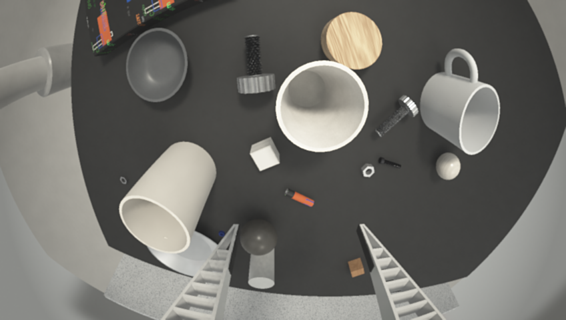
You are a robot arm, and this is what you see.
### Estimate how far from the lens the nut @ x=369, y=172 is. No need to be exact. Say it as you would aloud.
twenty-seven centimetres

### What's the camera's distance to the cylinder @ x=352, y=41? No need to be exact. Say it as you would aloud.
seventeen centimetres

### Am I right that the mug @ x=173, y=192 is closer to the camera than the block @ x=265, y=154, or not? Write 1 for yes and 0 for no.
1

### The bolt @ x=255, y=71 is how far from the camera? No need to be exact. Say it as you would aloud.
nineteen centimetres

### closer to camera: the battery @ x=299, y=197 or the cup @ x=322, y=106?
the cup

